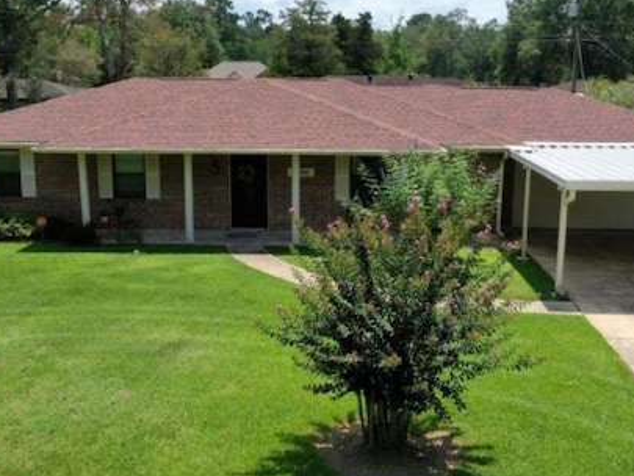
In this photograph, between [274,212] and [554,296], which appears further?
[274,212]

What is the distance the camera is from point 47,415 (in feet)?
28.0

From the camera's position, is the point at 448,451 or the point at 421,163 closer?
the point at 448,451

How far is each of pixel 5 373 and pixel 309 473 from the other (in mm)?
4565

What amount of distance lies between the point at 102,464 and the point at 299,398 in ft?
8.05

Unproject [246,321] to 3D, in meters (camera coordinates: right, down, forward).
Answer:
(-1.09, 1.30, 12.17)

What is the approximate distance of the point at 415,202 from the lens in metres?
7.10

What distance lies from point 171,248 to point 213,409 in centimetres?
949

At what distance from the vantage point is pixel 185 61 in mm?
55614

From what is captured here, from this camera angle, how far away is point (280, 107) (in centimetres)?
2076

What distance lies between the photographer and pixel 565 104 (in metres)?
24.0

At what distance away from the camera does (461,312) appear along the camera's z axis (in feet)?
23.1

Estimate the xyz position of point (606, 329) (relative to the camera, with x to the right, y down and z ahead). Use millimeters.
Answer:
(4477, 1416, 12062)

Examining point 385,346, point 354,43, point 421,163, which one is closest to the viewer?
point 385,346

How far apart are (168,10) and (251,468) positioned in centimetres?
7745

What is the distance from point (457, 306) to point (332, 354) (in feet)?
3.97

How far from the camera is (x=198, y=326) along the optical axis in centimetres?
1188

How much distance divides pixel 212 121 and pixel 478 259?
43.1ft

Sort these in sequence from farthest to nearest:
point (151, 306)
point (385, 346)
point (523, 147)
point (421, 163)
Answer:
point (523, 147), point (421, 163), point (151, 306), point (385, 346)

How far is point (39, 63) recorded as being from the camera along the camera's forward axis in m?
47.9

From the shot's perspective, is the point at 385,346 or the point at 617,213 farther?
the point at 617,213

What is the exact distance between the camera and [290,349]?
10887 millimetres

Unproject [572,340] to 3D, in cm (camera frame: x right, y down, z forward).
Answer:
(372, 150, 1140)
